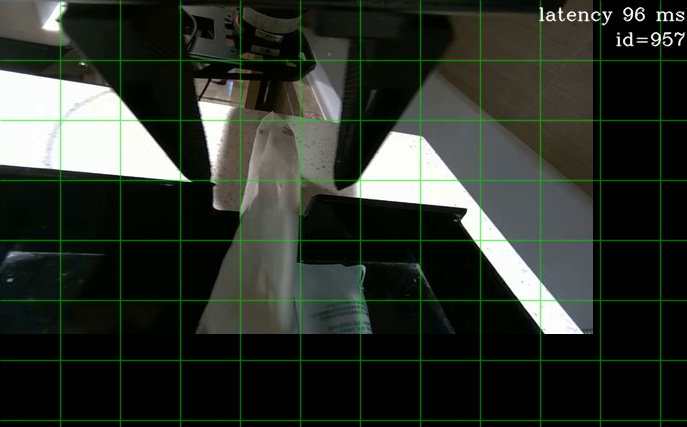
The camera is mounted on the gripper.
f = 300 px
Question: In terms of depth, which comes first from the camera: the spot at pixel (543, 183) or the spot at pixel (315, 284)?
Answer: the spot at pixel (315, 284)

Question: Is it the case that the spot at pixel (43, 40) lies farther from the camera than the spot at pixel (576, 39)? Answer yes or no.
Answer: no

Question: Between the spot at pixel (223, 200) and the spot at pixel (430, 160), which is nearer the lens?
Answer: the spot at pixel (223, 200)

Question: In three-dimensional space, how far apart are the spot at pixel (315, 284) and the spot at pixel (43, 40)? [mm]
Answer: 409 millimeters

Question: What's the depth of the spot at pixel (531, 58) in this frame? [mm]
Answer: 1195 millimeters

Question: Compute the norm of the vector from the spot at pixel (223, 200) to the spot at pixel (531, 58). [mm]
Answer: 1480 millimeters

